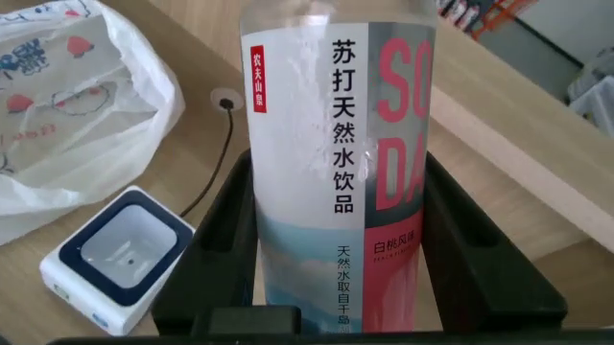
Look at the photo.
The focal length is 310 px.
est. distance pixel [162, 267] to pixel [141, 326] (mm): 71
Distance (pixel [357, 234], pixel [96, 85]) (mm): 499
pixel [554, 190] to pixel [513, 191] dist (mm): 180
